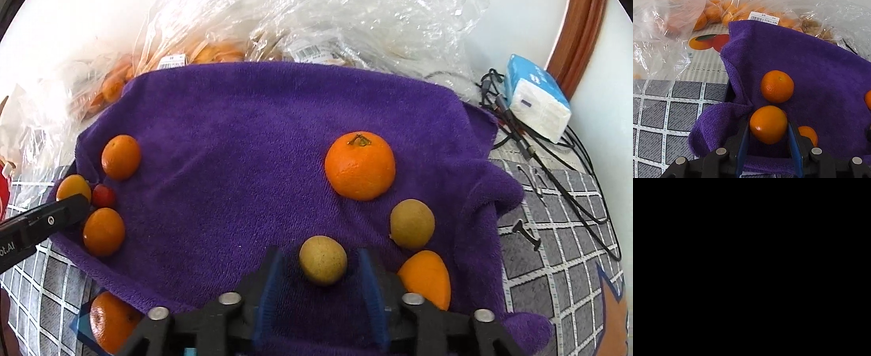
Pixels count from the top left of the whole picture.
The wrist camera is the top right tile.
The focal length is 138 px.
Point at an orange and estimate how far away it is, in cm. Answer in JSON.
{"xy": [768, 124], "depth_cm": 10.5}
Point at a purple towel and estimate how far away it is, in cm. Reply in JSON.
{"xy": [815, 74], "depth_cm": 21.7}
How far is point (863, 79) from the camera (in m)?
0.25
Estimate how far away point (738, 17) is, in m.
0.22
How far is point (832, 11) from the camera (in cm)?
25.9
